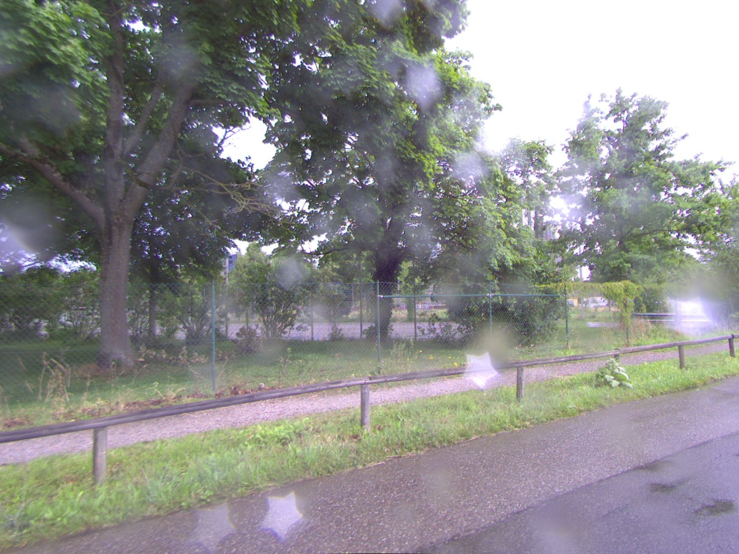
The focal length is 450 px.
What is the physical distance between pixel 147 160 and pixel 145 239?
255 inches

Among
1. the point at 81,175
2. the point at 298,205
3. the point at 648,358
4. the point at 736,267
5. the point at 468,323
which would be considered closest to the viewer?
the point at 648,358

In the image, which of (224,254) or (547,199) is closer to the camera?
(224,254)

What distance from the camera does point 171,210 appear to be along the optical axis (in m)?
16.9

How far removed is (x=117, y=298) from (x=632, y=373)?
35.0 ft

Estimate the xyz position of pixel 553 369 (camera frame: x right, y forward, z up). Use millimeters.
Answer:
(3529, 8625, -1710)

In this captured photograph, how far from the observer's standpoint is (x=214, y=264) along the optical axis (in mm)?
19441

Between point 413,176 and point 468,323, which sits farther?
point 468,323

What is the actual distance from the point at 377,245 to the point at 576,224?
11.7 metres

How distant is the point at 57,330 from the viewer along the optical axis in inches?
1091

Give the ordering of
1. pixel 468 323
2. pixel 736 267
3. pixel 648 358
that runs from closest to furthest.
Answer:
pixel 648 358
pixel 468 323
pixel 736 267

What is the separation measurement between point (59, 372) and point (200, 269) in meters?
8.92

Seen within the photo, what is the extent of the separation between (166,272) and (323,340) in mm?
6557

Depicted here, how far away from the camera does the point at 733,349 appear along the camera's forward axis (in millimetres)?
9819

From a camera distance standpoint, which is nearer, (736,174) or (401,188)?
(401,188)

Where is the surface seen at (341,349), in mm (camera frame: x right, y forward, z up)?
(-834, 13670, -2081)

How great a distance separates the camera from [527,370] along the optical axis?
8.61 meters

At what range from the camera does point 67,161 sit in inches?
368

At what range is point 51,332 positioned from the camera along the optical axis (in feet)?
90.7

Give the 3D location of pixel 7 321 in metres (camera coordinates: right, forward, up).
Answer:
(-20.78, 26.69, -2.43)

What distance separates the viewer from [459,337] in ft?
58.3

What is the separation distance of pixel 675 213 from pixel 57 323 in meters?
33.7

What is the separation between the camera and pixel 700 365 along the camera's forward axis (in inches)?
329
